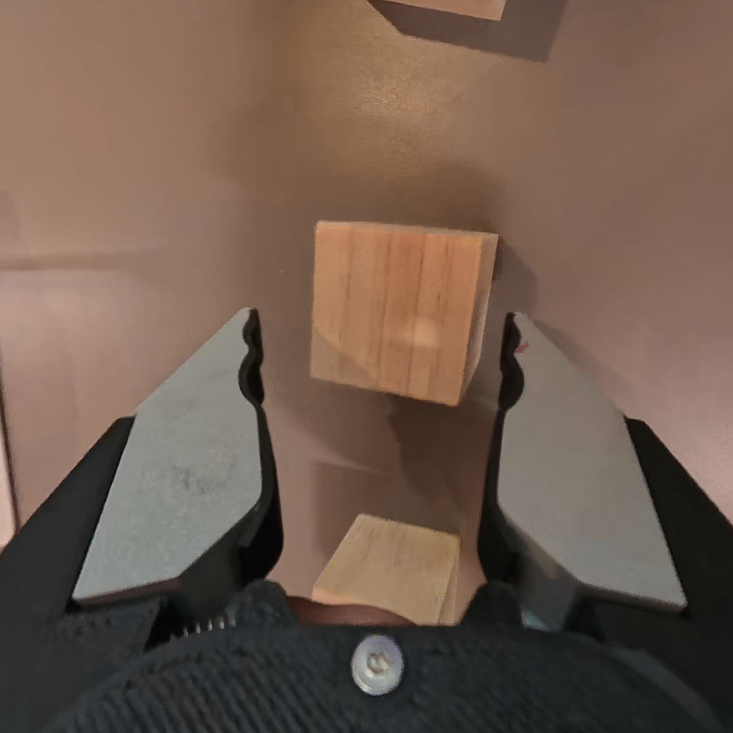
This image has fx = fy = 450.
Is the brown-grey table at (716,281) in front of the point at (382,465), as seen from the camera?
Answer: yes
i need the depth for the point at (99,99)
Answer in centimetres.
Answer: roughly 21.0 centimetres
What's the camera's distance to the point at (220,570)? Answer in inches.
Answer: roughly 2.7 inches
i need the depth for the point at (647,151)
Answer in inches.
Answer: roughly 5.6 inches
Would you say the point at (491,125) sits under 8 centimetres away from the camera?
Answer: no
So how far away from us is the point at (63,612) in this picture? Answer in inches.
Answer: roughly 2.4 inches
